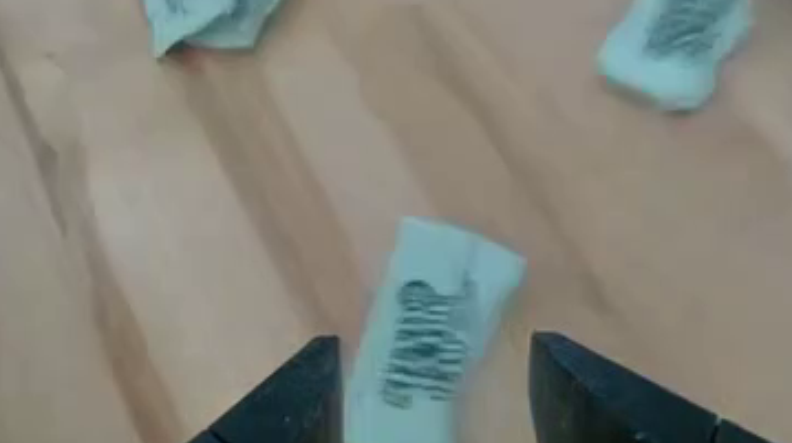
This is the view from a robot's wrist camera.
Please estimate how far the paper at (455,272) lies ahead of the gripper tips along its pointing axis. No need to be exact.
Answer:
0.08 m
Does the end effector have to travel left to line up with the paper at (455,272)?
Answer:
no
